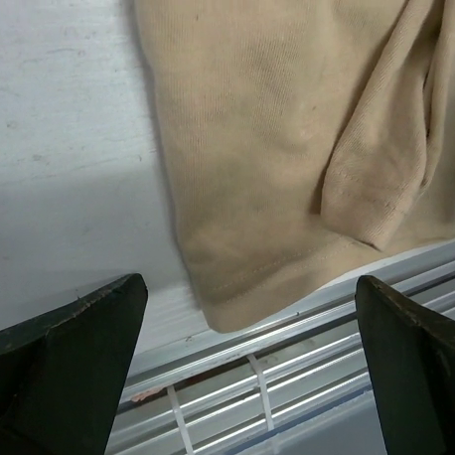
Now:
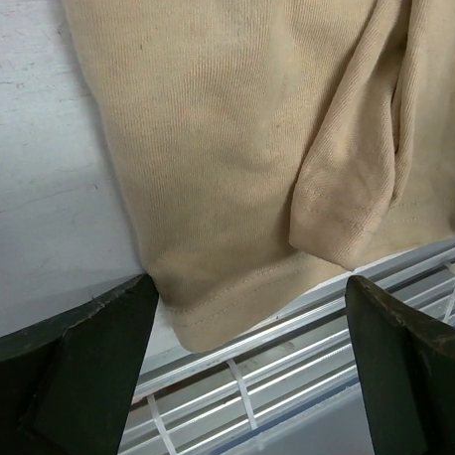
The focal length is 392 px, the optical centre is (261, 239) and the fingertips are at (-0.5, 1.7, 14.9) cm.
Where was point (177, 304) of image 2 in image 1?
[208, 282]
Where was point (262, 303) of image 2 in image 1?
[290, 288]
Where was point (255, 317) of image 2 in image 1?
[282, 302]
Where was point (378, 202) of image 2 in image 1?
[410, 182]
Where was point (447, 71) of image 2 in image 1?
out of view
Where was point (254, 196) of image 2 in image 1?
[288, 177]
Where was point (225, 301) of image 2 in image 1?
[255, 282]
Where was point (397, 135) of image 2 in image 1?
[429, 120]
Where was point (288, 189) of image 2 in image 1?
[320, 173]
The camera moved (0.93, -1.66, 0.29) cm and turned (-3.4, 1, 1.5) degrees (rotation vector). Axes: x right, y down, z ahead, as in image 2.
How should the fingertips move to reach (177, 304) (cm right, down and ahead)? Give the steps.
In image 1: (208, 282)
Lens distortion: small
Corrected for the turn = (208, 282) rotated by (3.4, -1, -1.5) degrees = (202, 260)
Shift in y = 260 - 304 = -44 px
Pixels from centre = 260 - 239 = 21 px
Depth = (focal length * move down - pixels from centre * move ahead) / shift = (392 * (-1.66) - 21 * 0.29) / (-44) = (-650.72 - 6.09) / (-44) = -656.81 / (-44) = 14.9 cm
Right of the camera = (x - centre x) * depth / focal length = (177 - 261) * 14.9 / 392 = -3.2 cm
Down from the camera = (y - centre y) * depth / focal length = (304 - 239) * 14.9 / 392 = 2.5 cm
From the fingertips = (right, down, depth) - fingertips = (-3.2, 2.5, 14.9) - (-0.5, 1.7, 14.9) = (-2.7, 0.8, 0.0) cm
Between the fingers? maybe
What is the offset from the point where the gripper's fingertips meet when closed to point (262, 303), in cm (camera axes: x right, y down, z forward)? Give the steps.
In image 1: (290, 288)
Lens distortion: small
Corrected for the turn = (290, 288) rotated by (3.4, -1, -1.5) degrees = (284, 264)
Shift in y = 264 - 303 = -39 px
Pixels from centre = 264 - 239 = 25 px
Depth = (focal length * move down - pixels from centre * move ahead) / shift = (392 * (-1.66) - 25 * 0.29) / (-39) = (-650.72 - 7.25) / (-39) = -657.97 / (-39) = 16.9 cm
Right of the camera = (x - centre x) * depth / focal length = (262 - 261) * 16.9 / 392 = 0.0 cm
Down from the camera = (y - centre y) * depth / focal length = (303 - 239) * 16.9 / 392 = 2.8 cm
From the fingertips = (right, down, depth) - fingertips = (0.0, 2.8, 16.9) - (-0.5, 1.7, 14.9) = (0.5, 1.1, 2.0) cm
Between the fingers? no
